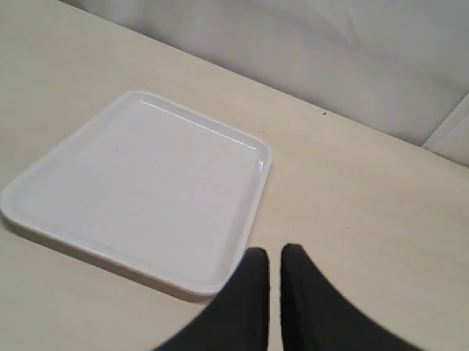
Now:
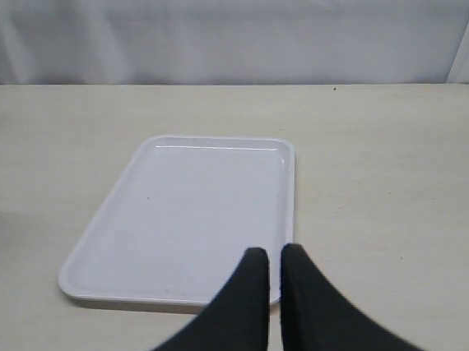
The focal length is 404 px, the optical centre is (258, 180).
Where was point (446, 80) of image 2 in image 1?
[422, 145]
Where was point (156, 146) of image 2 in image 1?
[141, 101]
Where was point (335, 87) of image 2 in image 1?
[325, 112]
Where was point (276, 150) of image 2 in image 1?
[255, 150]
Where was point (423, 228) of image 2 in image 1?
[365, 271]
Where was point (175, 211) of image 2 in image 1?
[141, 172]
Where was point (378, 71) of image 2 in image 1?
[368, 113]
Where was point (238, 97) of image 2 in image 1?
[234, 85]
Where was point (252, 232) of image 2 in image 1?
[210, 219]
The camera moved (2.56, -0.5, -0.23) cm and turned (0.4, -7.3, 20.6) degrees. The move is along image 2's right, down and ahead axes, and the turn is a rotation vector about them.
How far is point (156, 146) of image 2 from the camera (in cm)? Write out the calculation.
Match in image 1: (141, 101)
Lens distortion: small
With the camera's turn undone = (141, 101) rotated by (-0.4, 7.3, -20.6) degrees = (175, 142)
Disparity in x = 175 - 156 = 19 px
Pixels from centre = 175 - 258 = -83 px
Depth = (focal length * move right - pixels from centre * move ahead) / disparity = (404 * 2.56 - (-83) * (-0.23)) / 19 = (1034.24 - 19.09) / 19 = 1015.15 / 19 = 53.4 cm
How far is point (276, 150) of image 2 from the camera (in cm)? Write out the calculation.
Match in image 1: (255, 150)
Lens distortion: small
With the camera's turn undone = (255, 150) rotated by (-0.4, 7.3, -20.6) degrees = (296, 146)
Disparity in x = 296 - 276 = 20 px
Pixels from centre = 296 - 258 = 38 px
Depth = (focal length * move right - pixels from centre * move ahead) / disparity = (404 * 2.56 - 38 * (-0.23)) / 20 = (1034.24 - (-8.74)) / 20 = 1042.98 / 20 = 52.1 cm
